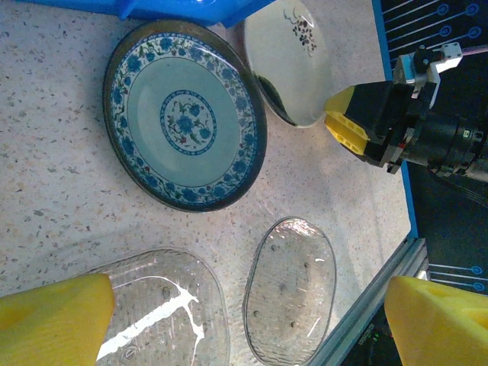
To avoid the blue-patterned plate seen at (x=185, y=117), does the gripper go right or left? Right
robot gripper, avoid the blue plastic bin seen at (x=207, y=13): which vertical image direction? Down
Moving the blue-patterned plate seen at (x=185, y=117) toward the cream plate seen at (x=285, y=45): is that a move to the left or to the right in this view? Right
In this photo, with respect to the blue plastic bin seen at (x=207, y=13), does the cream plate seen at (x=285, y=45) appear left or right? Right
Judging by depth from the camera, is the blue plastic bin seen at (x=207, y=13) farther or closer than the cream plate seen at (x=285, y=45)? Closer
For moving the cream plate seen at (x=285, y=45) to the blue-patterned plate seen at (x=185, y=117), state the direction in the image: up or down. Down
